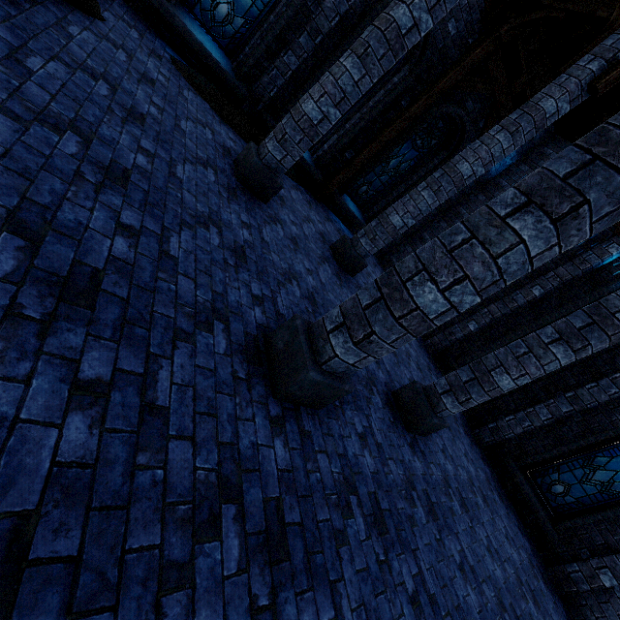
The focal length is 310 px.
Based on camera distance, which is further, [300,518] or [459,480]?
[459,480]

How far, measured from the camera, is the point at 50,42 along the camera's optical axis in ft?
10.9

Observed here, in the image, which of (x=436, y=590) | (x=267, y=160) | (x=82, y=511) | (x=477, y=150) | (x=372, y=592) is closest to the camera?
(x=82, y=511)

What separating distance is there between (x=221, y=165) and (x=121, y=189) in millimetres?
2646

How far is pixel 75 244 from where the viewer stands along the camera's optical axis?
7.14 ft

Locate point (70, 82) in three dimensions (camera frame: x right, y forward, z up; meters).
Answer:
(-2.46, 3.18, 2.33)

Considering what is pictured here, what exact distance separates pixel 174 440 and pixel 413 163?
11.2 meters

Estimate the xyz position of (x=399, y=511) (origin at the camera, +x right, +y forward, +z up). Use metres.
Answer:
(1.02, 3.52, -2.29)

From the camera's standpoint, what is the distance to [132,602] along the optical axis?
1.39 meters

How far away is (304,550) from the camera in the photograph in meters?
2.25

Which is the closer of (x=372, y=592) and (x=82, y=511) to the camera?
(x=82, y=511)

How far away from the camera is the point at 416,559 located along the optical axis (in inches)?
128

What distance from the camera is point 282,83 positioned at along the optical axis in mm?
7578

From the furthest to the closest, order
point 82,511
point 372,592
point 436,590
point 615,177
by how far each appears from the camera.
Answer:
1. point 436,590
2. point 372,592
3. point 615,177
4. point 82,511

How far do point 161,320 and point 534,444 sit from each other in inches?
369

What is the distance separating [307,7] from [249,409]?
27.6 ft

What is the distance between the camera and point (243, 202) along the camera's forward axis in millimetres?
5016

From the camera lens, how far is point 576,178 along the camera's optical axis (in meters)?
2.02

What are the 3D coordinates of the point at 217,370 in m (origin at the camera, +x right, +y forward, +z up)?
(-0.76, 2.56, -0.50)

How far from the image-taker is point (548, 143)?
10.3 m

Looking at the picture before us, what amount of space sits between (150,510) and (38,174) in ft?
7.95

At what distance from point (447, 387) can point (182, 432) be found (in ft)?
13.8

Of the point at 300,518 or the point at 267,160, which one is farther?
the point at 267,160
